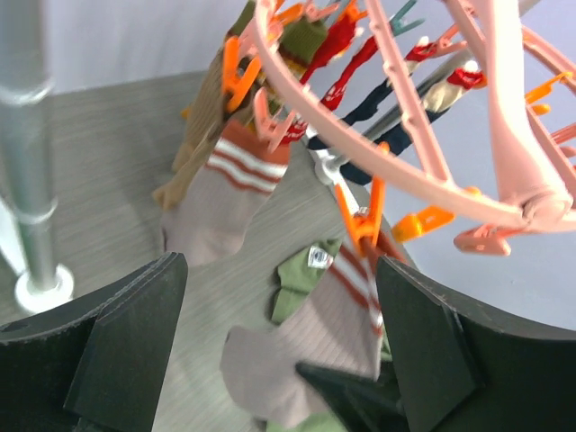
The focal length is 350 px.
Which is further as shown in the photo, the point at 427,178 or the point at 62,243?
the point at 62,243

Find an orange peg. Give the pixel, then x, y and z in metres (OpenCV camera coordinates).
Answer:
(364, 220), at (0.052, 0.002, 0.242)

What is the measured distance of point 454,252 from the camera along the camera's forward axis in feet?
2.46

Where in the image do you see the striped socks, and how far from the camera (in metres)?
(229, 193), 0.347 metres

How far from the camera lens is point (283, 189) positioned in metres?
0.67

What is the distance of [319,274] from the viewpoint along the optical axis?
1.974 feet

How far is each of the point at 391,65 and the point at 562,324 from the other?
67.0cm

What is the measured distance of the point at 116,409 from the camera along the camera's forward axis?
3.47 inches

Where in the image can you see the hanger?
(378, 153)

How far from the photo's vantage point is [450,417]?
0.08m

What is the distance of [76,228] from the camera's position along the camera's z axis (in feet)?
1.53

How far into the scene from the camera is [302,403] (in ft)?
0.94

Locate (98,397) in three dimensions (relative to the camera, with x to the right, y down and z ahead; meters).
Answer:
(-0.043, 0.041, 0.080)

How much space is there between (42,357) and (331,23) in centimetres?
40.1

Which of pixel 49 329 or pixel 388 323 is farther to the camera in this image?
pixel 388 323

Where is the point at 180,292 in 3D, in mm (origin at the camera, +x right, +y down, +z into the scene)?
(-43, 29, 140)

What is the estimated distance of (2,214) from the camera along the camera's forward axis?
0.41m

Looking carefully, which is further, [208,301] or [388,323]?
[208,301]

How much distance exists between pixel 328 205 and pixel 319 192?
1.33 inches

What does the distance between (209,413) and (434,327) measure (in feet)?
1.50
